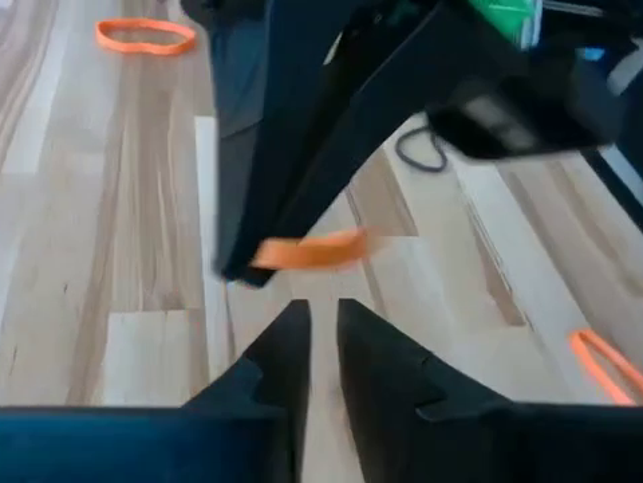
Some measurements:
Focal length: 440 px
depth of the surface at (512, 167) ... 0.342 meters
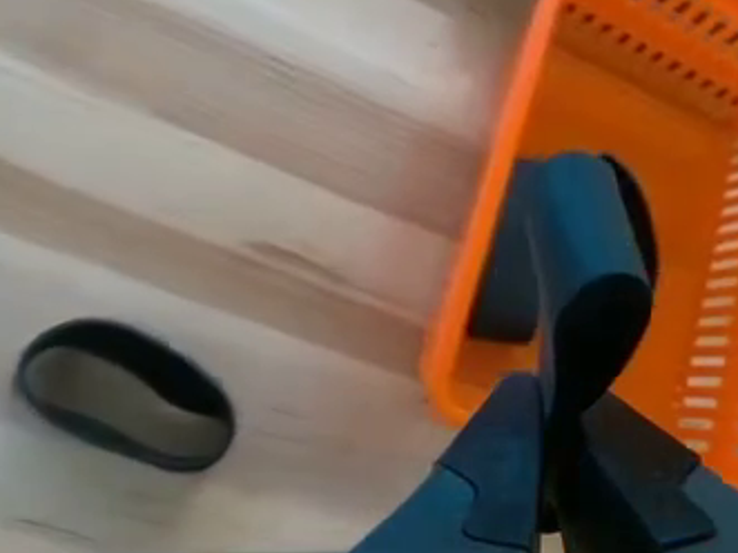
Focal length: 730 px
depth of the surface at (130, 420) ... 0.198 meters
